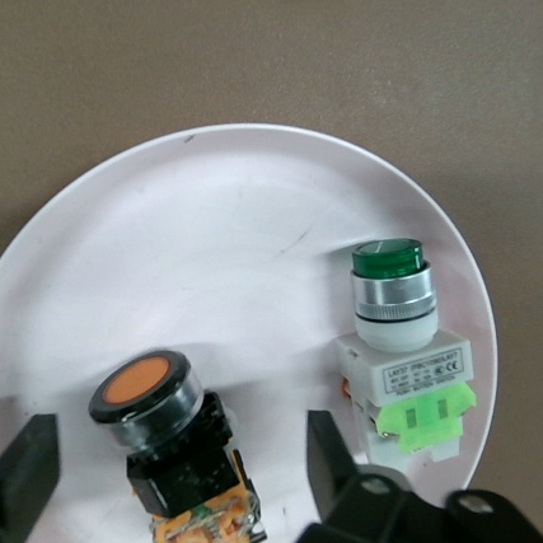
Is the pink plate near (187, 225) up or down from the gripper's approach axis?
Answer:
Up.
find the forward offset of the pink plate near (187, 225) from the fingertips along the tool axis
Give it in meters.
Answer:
0.010 meters.
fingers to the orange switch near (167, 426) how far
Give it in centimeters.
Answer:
1.9 centimeters.
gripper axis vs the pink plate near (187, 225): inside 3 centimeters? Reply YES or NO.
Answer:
NO.
